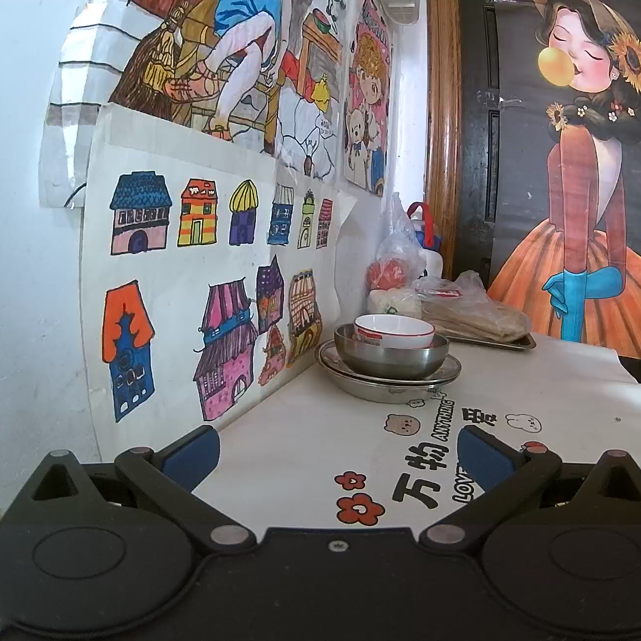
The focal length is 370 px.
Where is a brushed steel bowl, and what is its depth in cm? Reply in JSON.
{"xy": [391, 356], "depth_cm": 36.1}
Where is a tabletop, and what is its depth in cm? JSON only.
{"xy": [556, 409], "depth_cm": 37.4}
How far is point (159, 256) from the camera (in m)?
0.208
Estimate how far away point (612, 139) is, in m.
0.718
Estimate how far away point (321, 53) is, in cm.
33.8
